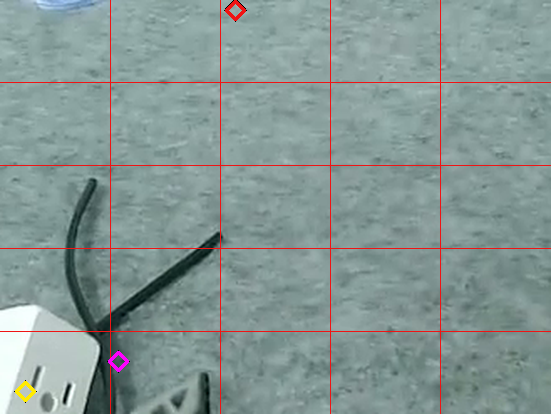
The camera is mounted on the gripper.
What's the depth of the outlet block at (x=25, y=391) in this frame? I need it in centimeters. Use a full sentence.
As far as I can tell, the outlet block at (x=25, y=391) is 20.1 cm from the camera.

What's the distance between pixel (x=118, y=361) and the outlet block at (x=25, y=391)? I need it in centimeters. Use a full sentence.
The 3D distance between pixel (x=118, y=361) and the outlet block at (x=25, y=391) comes to 4.7 cm.

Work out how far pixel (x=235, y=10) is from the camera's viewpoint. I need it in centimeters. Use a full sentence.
Pixel (x=235, y=10) lies at roughly 40.8 cm from the camera.

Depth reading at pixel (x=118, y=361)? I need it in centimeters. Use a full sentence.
Pixel (x=118, y=361) appears at a camera distance of 24.6 cm.

